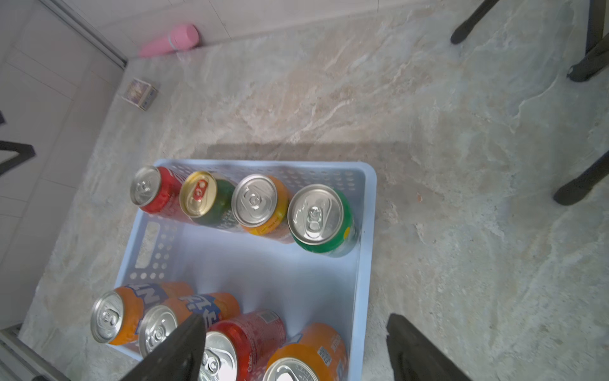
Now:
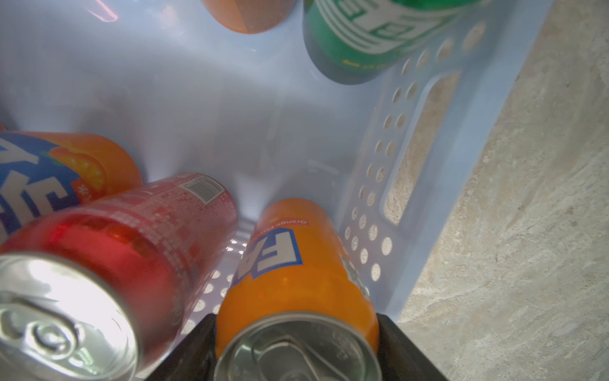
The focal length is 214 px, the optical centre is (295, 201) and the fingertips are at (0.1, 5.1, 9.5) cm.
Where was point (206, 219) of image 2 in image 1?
[266, 329]
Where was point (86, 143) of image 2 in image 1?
[223, 297]
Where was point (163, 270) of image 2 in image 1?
[247, 345]
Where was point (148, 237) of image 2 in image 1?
[244, 331]
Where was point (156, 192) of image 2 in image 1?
[247, 316]
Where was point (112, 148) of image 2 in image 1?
[231, 297]
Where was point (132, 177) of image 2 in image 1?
[236, 312]
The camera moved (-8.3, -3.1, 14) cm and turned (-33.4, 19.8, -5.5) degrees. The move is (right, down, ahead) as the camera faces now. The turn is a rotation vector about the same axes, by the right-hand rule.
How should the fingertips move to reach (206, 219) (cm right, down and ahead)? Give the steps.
In image 1: (266, 329)
Lens distortion: small, but non-square pixels can throw off triangulation
Estimated depth ~ 11.9 cm
Right of the camera = (x - centre x) * depth / focal length = (206 - 295) * 11.9 / 214 = -4.9 cm
Down from the camera = (y - centre y) * depth / focal length = (219 - 201) * 11.9 / 214 = 1.0 cm
From the fingertips = (right, down, depth) - fingertips = (-4.9, 1.0, 11.9) - (0.1, 5.1, 9.5) = (-5.0, -4.1, 2.4) cm
If I closed now, would that point be between the fingertips? no
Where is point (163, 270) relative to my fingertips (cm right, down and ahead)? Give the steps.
In image 1: (247, 345)
Lens distortion: small, but non-square pixels can throw off triangulation
Estimated depth ~ 7.9 cm
Right of the camera ~ -4.8 cm
Down from the camera ~ 2.3 cm
From the fingertips = (right, down, depth) - fingertips = (-4.8, 2.3, 7.9) - (0.1, 5.1, 9.5) = (-4.9, -2.8, -1.6) cm
If I closed now, would that point be between the fingertips? no
